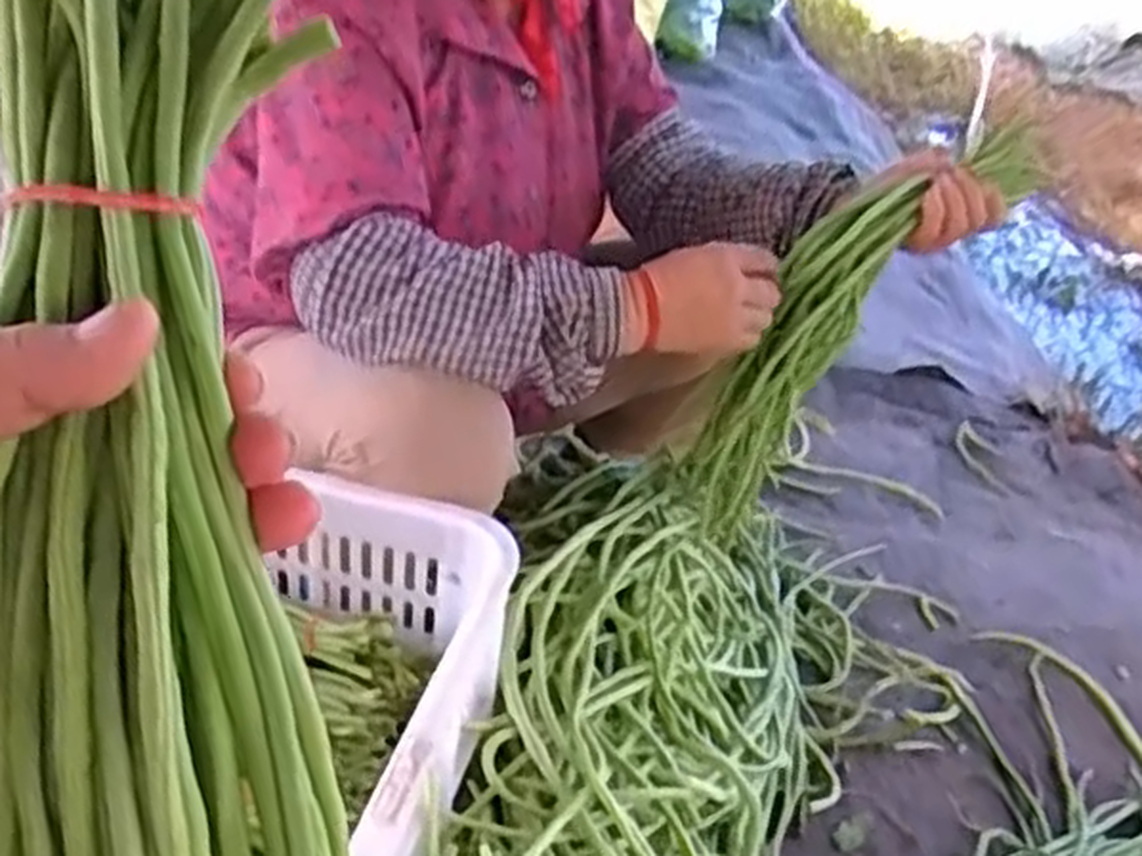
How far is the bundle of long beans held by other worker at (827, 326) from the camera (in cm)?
92.4
